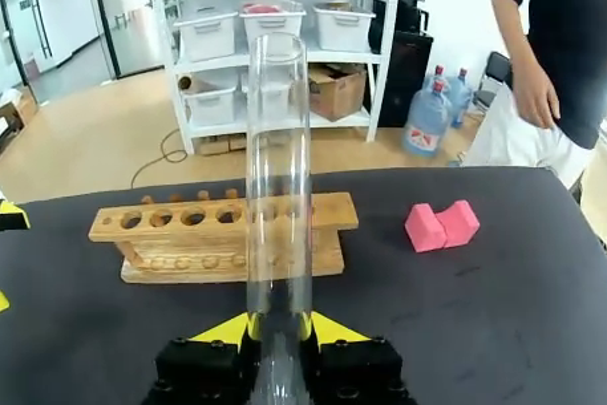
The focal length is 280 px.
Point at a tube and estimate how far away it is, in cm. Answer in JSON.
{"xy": [276, 126], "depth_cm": 10.4}
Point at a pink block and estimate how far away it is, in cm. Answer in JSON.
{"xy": [425, 230], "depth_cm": 27.9}
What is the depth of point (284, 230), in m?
0.10
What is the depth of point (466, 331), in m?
0.23
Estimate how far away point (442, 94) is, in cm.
137.6
